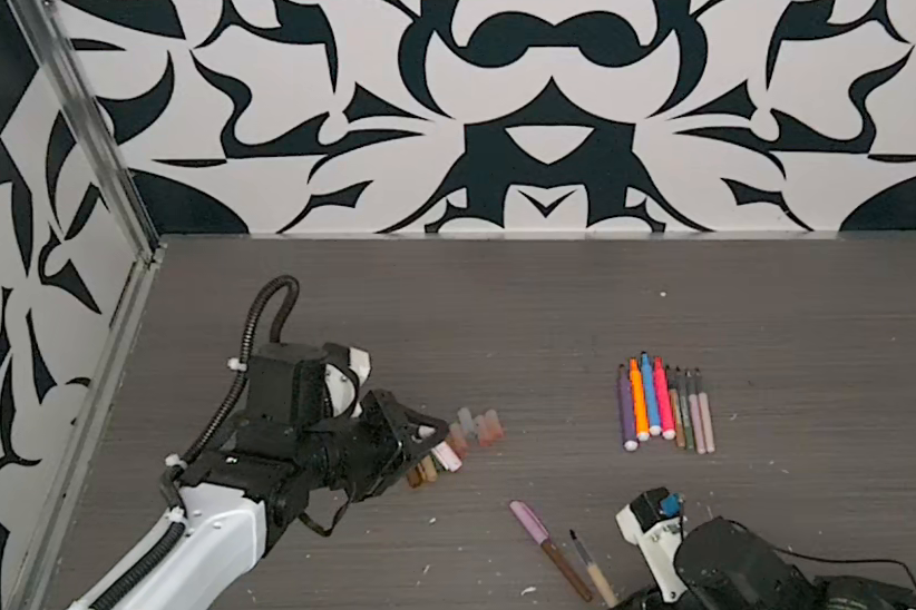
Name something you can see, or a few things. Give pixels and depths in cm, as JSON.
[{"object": "orange highlighter pen", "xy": [640, 420], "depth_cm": 102.2}, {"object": "pink highlighter pen", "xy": [665, 423], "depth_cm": 101.9}, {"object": "blue highlighter pen", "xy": [652, 424], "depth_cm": 102.1}]
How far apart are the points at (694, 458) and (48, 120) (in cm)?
89.6
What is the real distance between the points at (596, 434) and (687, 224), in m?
0.398
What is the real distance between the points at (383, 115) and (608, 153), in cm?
31.2
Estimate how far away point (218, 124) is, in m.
1.131
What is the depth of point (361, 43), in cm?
103.9
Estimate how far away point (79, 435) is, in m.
1.083
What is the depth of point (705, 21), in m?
1.018
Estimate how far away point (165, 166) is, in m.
1.162
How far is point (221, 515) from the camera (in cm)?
57.5
